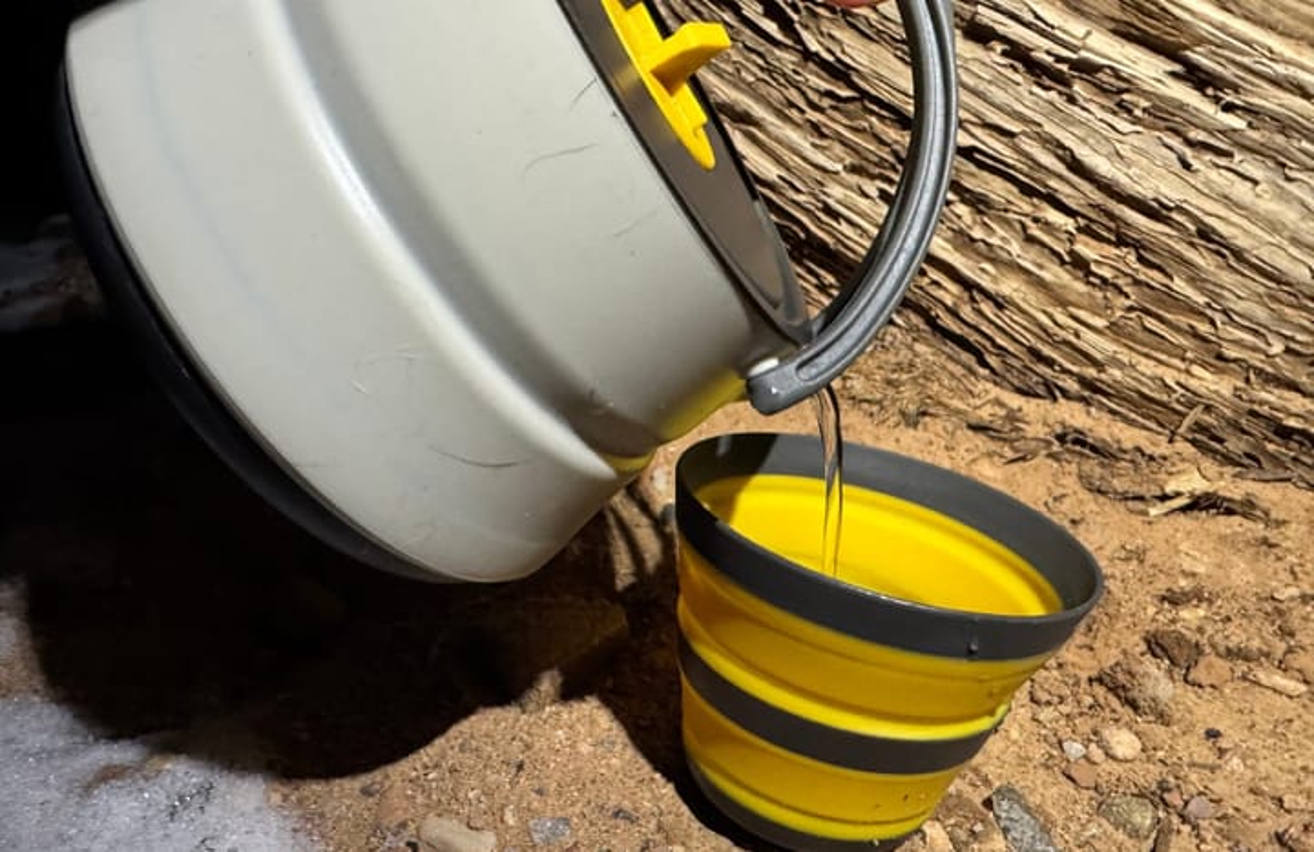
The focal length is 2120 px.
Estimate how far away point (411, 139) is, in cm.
41.3
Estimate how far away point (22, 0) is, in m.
0.69
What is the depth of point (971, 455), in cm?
60.6
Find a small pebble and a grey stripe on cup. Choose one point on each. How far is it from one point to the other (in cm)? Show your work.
Small pebble: pixel (1141, 686), depth ≈ 55.1 cm
Grey stripe on cup: pixel (822, 734), depth ≈ 47.2 cm
Offset across the image ≈ 8.9 cm
Depth offset = 55.1 - 47.2 = 7.9 cm
Total distance = √(offset across the image² + depth offset²) = √(8.9² + 7.9²) = 11.9 cm
